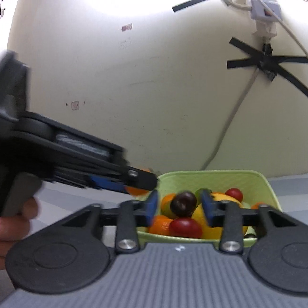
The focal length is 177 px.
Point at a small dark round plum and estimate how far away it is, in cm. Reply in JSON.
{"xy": [183, 204], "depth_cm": 18.3}
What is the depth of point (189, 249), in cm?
5.5
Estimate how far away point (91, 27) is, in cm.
36.0
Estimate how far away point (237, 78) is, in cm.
32.7
